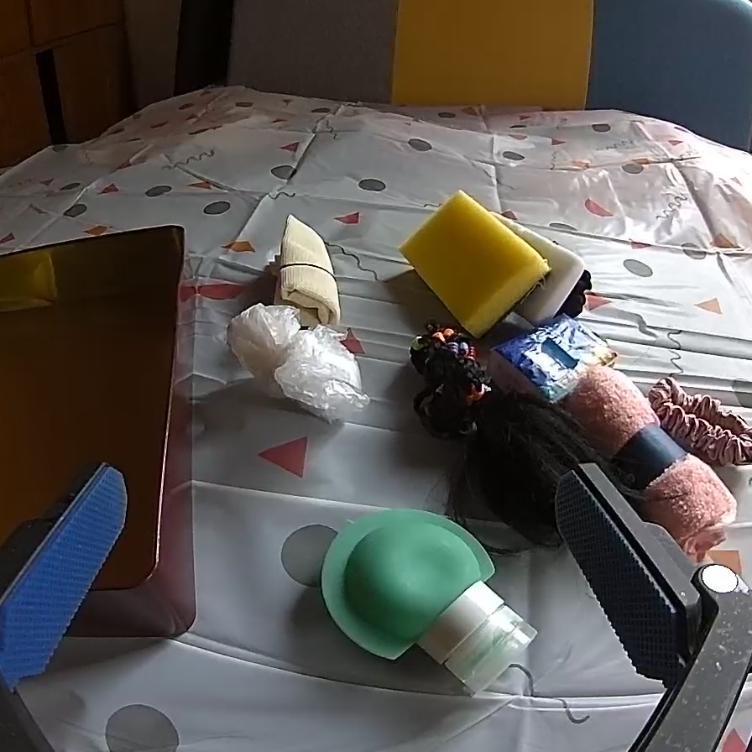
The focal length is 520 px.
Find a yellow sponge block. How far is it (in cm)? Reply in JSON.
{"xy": [471, 260], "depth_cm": 34.3}
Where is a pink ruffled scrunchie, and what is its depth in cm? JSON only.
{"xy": [700, 423], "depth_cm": 25.7}
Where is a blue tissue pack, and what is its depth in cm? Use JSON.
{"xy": [545, 358], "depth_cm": 29.0}
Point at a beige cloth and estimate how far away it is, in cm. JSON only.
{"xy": [308, 283], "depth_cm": 33.4}
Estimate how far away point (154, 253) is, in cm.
36.4
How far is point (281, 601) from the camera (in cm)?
19.5
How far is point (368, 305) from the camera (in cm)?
36.7
